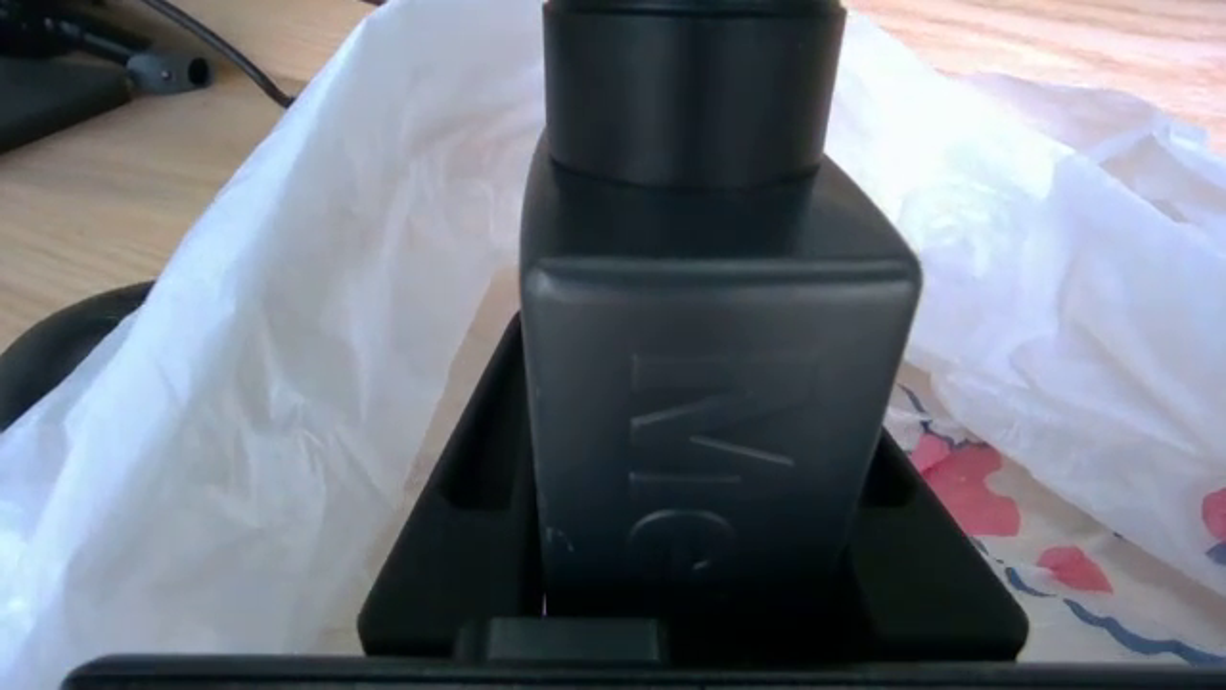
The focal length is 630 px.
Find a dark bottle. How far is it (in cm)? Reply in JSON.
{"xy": [721, 269], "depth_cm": 5.4}
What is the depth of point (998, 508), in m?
0.168
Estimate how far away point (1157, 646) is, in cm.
14.1
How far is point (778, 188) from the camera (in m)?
0.066
